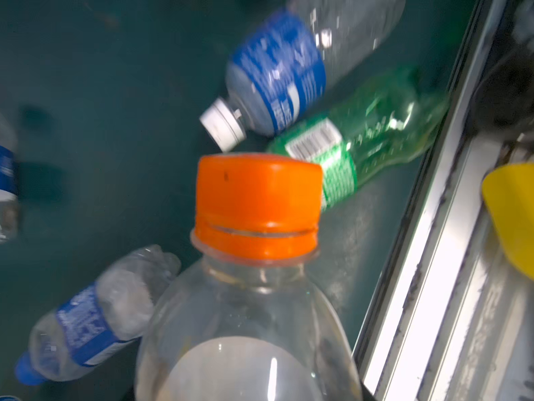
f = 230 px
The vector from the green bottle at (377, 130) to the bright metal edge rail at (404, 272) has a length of 10.2 cm.
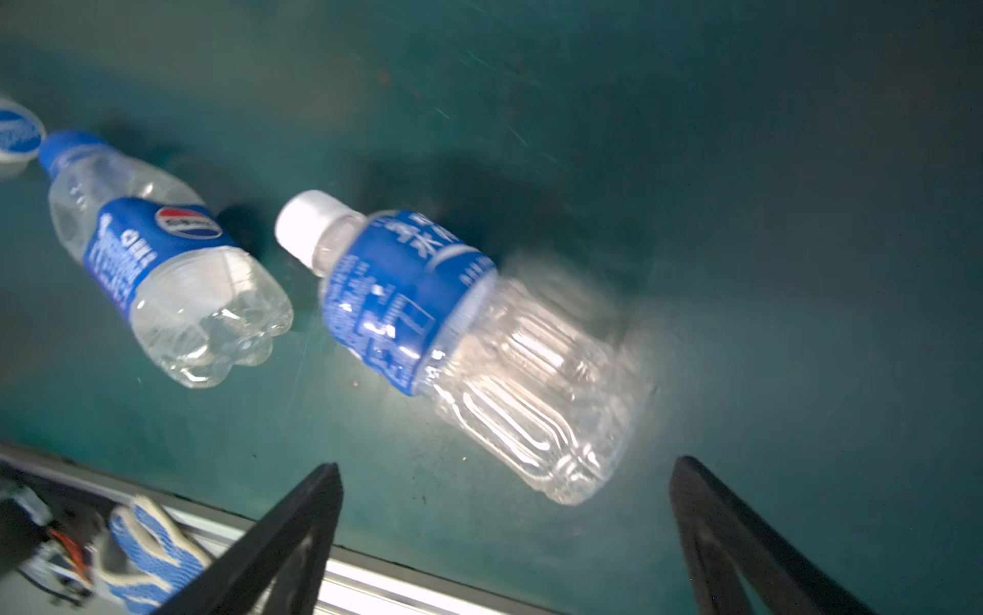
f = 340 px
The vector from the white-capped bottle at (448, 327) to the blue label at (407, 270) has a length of 2.4 cm.
